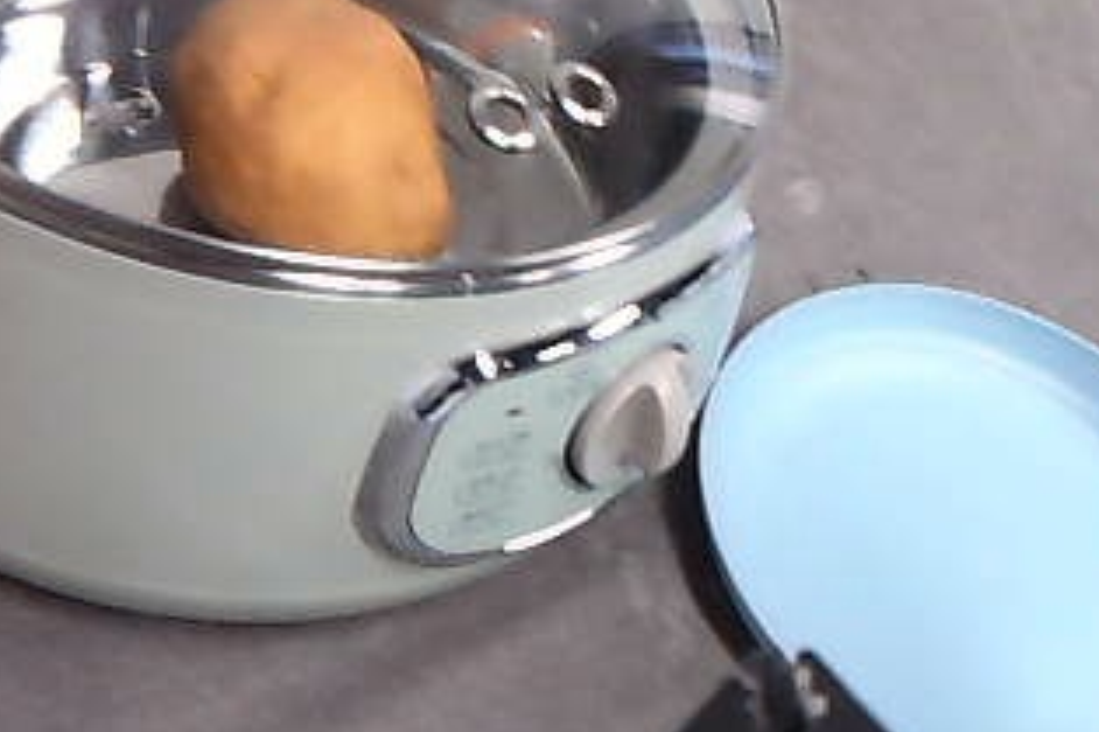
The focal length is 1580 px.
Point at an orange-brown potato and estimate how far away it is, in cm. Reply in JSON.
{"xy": [302, 92], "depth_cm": 37.9}
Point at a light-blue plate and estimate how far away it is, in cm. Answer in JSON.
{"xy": [960, 506], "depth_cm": 50.3}
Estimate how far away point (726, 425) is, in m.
0.481
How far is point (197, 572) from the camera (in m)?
0.357
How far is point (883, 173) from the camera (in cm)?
62.5
